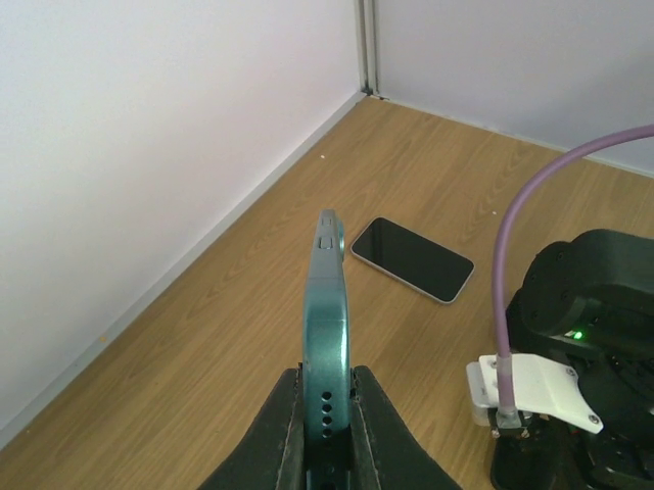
Input: Farther one, pixel x=207, y=413 or pixel x=342, y=93?
Output: Pixel x=342, y=93.
Input: How distant is pixel x=185, y=289 from pixel x=355, y=375? Roughly is fine.
Output: About 49 cm.
Input: how far away is pixel x=525, y=404 from the camera in this shot
Roughly is fine.
Output: About 26 cm.
Input: How far from the camera would you say pixel x=140, y=26 is? Roughly is fine.
Output: About 40 cm.
Input: Does the camera see pixel x=355, y=375 from a shorter distance than pixel x=185, y=289? Reply YES or NO.
Output: YES.
